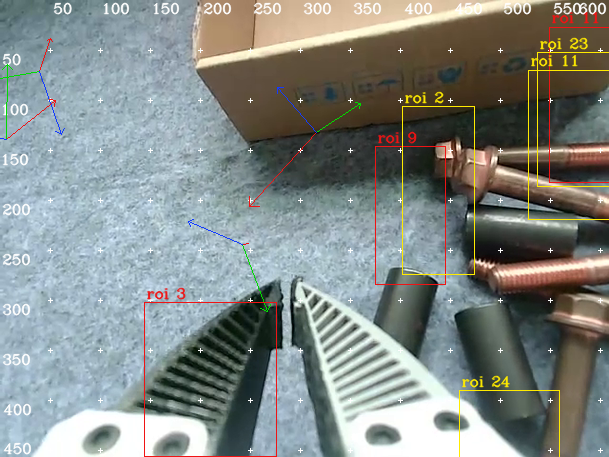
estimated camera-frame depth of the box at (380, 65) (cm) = 15.3
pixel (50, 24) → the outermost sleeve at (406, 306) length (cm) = 28.7
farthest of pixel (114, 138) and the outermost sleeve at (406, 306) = pixel (114, 138)
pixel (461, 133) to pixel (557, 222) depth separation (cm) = 3.7
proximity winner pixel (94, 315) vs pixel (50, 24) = pixel (94, 315)
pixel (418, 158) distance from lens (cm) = 17.8
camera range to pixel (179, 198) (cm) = 20.1
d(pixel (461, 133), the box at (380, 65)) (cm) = 4.8
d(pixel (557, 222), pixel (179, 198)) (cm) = 15.3
